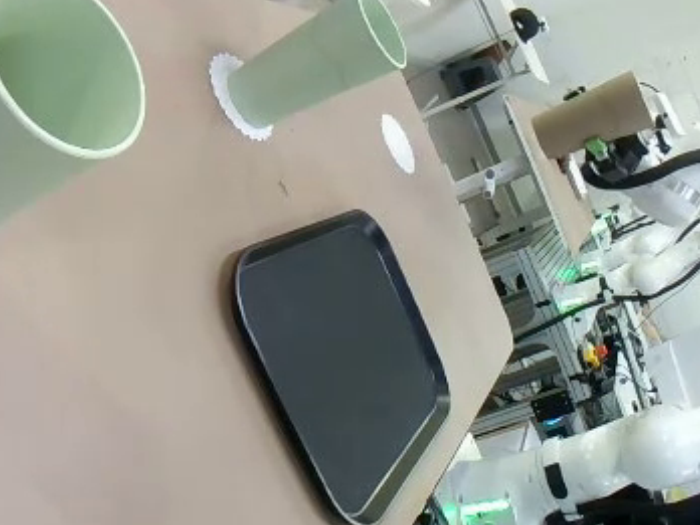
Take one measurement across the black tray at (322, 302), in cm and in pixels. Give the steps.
Real span ≈ 25.9 cm
Edge pixels: (291, 233), (402, 483)
Apparent span = √((402 - 291)² + (483 - 233)²) = 274 px
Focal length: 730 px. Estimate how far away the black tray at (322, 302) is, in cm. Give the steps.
Distance from the camera = focal length · real span / apparent span = 730 · 25.9 / 274 = 69.0 cm
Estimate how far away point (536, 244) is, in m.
2.747
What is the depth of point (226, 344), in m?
0.529
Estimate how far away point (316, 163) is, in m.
0.763
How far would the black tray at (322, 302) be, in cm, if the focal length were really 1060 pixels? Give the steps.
Distance from the camera = focal length · real span / apparent span = 1060 · 25.9 / 274 = 100.2 cm
